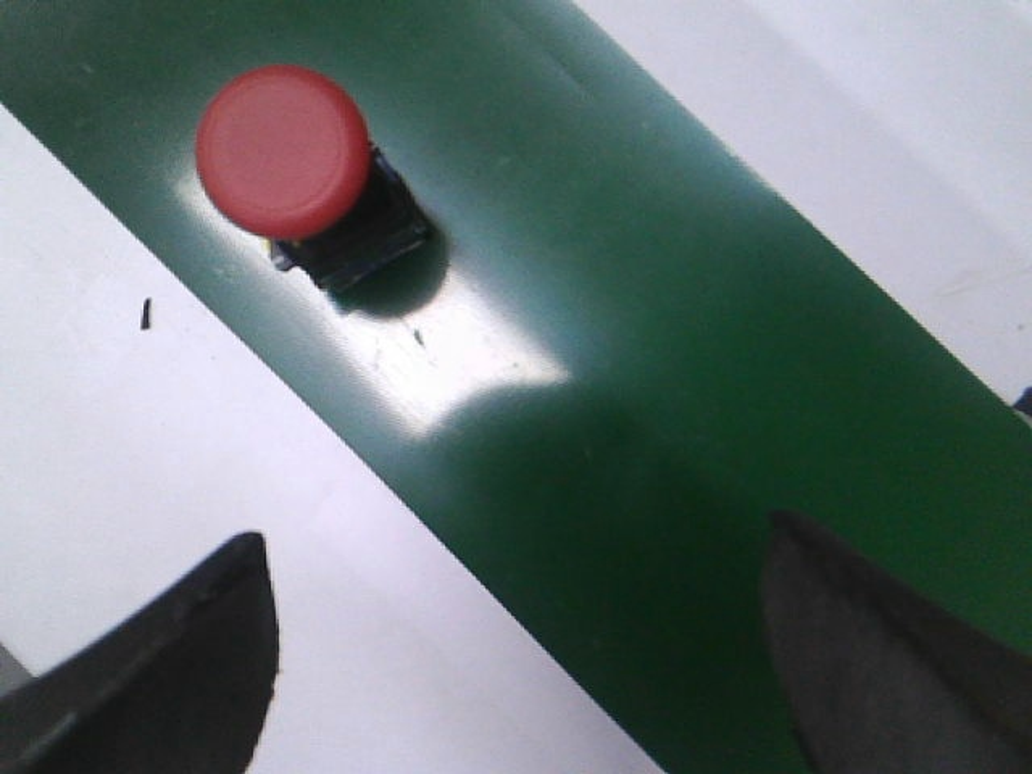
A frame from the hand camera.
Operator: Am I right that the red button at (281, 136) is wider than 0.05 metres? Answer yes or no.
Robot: No
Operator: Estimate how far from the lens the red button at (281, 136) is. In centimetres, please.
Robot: 14.2 centimetres
